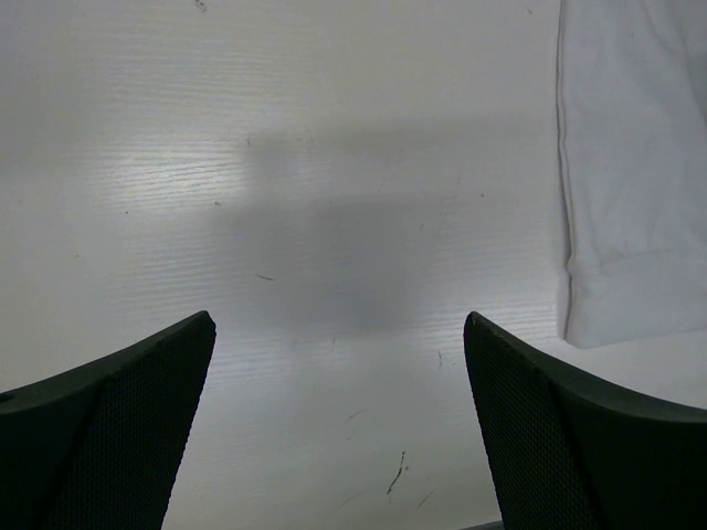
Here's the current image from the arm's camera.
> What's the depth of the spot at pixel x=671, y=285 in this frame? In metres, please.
roughly 0.36 metres
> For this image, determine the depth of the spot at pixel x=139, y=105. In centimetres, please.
roughly 26 centimetres
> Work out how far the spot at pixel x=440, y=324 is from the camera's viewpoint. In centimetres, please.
roughly 33 centimetres
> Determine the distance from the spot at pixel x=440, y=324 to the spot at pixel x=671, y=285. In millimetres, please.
roughly 208 millimetres
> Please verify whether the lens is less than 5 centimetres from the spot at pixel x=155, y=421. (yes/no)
no
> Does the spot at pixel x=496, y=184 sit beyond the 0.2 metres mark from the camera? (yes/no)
yes
